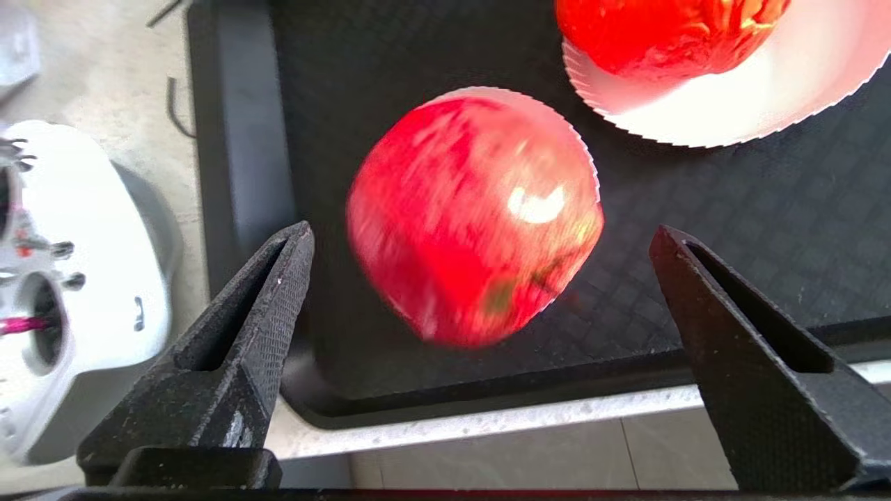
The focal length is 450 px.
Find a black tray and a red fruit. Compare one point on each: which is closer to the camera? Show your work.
Black tray: at (781, 199), depth ≈ 15.8 cm
Red fruit: at (475, 214), depth ≈ 12.2 cm
Compare the depths: 12.2 < 15.8
Answer: red fruit
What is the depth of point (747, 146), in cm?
16.4
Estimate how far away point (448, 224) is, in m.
0.123
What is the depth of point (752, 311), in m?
0.089
